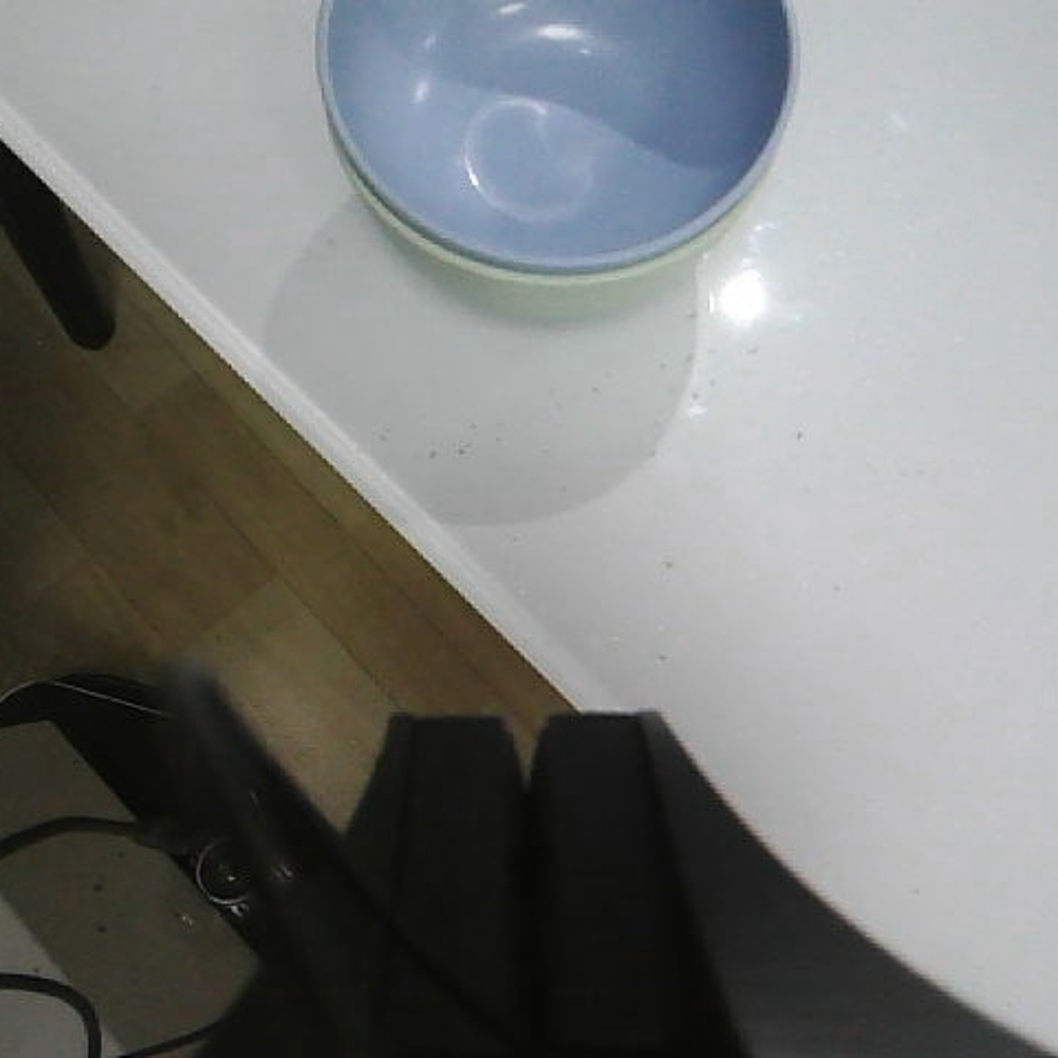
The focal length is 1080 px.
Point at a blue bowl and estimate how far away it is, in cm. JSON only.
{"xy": [549, 137], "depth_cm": 35.8}
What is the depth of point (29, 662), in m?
1.11
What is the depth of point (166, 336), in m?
1.25
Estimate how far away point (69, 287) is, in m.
1.09
